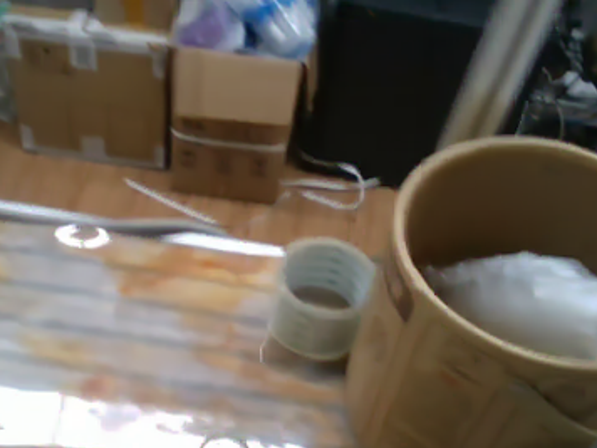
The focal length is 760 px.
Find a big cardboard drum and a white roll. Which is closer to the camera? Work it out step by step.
Big cardboard drum: at (480, 413), depth ≈ 48.8 cm
White roll: at (327, 270), depth ≈ 70.2 cm
Compare the depths: 48.8 < 70.2
Closer to the camera: big cardboard drum
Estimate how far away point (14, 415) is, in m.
0.618
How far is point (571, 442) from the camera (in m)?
0.500
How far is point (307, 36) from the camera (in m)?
1.656
